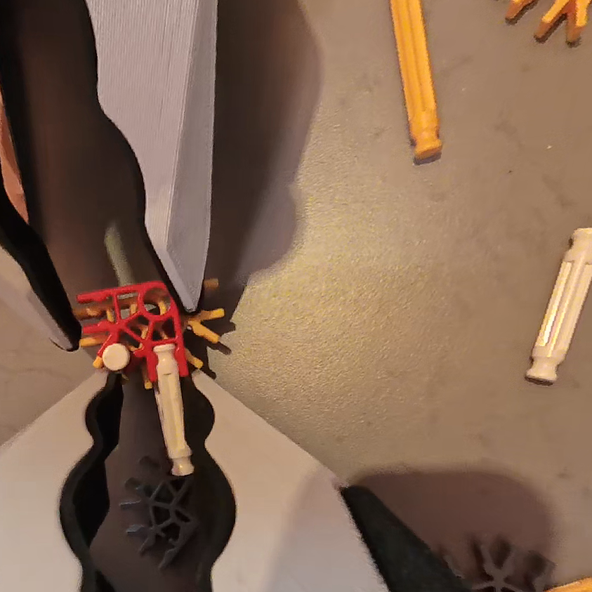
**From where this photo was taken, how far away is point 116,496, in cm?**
14.9 cm

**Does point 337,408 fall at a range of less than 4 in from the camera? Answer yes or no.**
no

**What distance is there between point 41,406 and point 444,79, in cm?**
13.3 cm

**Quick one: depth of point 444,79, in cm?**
16.3 cm

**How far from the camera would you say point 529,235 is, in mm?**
154 mm

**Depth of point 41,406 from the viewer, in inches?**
6.1 in

